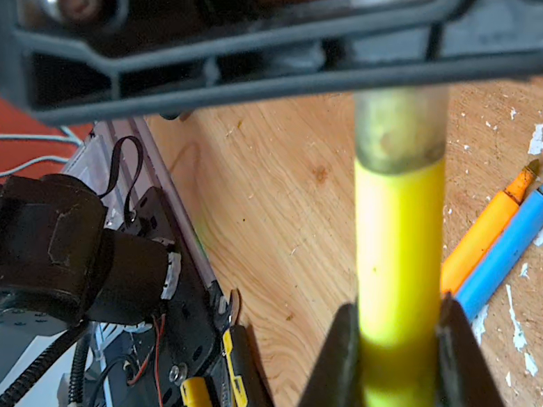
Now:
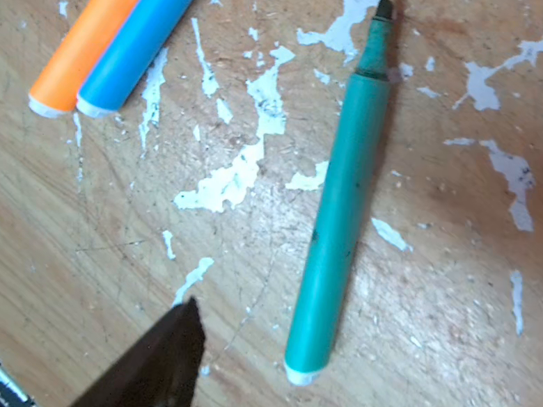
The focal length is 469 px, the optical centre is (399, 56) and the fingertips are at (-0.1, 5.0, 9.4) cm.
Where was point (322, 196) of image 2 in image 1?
out of view
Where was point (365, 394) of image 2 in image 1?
out of view
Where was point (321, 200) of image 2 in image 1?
out of view
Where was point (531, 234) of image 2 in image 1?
out of view
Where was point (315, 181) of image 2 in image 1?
out of view
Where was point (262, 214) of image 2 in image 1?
out of view
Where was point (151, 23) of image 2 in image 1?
[482, 286]
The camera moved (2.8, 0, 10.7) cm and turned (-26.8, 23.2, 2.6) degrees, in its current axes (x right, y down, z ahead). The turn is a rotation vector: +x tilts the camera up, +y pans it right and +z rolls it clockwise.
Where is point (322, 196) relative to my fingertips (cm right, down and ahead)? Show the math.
Match in image 1: out of view, so can't triangulate
Estimated depth ≈ 15.9 cm
Right of the camera ≈ -2.6 cm
Down from the camera ≈ 4.4 cm
Offset = (right, down, depth) − fingertips = (-2.6, 4.4, 15.9) − (-0.1, 5.0, 9.4) = (-2.5, -0.6, 6.5) cm
Between the fingers? no
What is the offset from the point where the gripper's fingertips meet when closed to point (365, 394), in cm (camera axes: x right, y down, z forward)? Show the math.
Match in image 1: out of view, so can't triangulate
Estimated depth ≈ 16.4 cm
Right of the camera ≈ -1.2 cm
Down from the camera ≈ 11.1 cm
Offset = (right, down, depth) − fingertips = (-1.2, 11.1, 16.4) − (-0.1, 5.0, 9.4) = (-1.1, 6.1, 7.0) cm
Between the fingers? no
